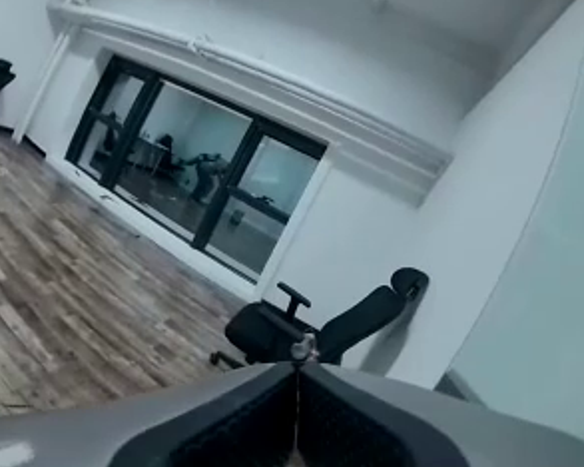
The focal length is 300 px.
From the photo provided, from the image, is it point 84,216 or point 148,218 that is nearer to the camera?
point 84,216

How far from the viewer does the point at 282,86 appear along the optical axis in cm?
252.9

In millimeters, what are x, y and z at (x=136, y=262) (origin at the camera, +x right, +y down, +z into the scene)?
(-1370, 261, 2497)

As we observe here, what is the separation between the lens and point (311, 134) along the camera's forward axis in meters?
2.763

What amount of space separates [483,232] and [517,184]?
0.217m

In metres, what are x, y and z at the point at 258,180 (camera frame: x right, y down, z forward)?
(-0.363, -0.563, 3.156)

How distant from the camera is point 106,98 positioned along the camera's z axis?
3558 millimetres

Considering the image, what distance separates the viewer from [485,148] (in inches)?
55.08

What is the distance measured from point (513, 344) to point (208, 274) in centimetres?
291.6

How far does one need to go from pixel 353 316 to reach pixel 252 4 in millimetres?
3146

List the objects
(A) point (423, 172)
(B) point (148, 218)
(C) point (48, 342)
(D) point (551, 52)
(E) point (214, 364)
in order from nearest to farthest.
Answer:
(D) point (551, 52) → (C) point (48, 342) → (E) point (214, 364) → (A) point (423, 172) → (B) point (148, 218)

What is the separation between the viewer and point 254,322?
1.475m

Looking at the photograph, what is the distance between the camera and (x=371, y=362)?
156.0 centimetres

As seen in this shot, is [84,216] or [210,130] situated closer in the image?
[84,216]

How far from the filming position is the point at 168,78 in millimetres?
3312

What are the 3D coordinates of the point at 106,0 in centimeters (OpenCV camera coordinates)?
(-251.9, -306.1, 303.2)

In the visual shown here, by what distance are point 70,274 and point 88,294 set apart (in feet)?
0.760

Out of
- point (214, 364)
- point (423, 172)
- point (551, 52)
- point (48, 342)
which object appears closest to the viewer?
point (551, 52)

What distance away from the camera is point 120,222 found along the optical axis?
3.091 m

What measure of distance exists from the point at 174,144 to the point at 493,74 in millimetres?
3513

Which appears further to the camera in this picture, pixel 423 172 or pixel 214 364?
pixel 423 172

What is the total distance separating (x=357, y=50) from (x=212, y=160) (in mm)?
1924

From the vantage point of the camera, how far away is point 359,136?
8.464 feet
